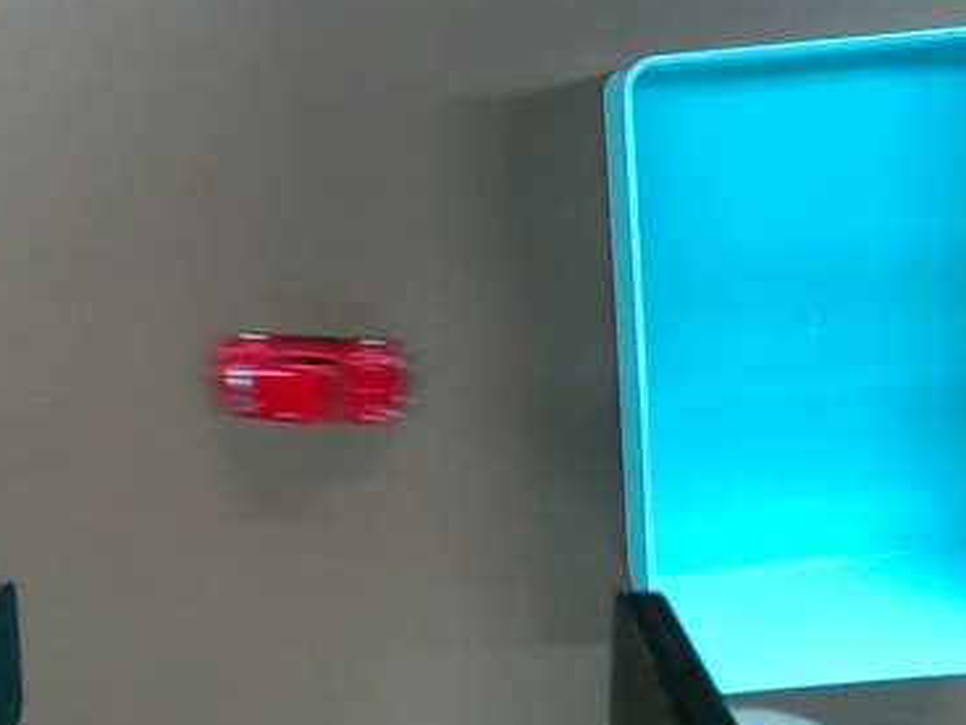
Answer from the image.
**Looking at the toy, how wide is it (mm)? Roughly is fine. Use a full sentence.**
The width of the toy is 48mm.

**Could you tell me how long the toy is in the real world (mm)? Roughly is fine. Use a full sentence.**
In real life, the toy is about 115mm long.

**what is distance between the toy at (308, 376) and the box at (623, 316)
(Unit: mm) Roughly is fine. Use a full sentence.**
Going straight from the toy to the box covers 173mm.

